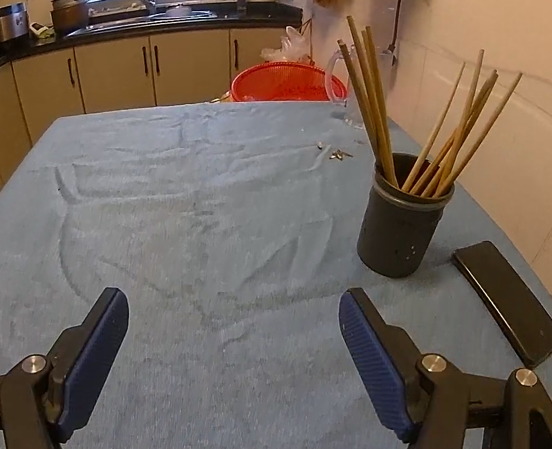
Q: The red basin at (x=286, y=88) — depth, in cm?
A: 109.9 centimeters
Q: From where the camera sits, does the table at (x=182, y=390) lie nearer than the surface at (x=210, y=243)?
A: yes
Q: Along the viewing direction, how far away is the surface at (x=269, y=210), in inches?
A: 16.1 inches
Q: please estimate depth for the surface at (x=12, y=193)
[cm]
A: 39.3 centimeters
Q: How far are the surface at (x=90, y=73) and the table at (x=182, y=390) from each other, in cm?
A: 158.6 centimeters
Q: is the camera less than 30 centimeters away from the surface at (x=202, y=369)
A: yes
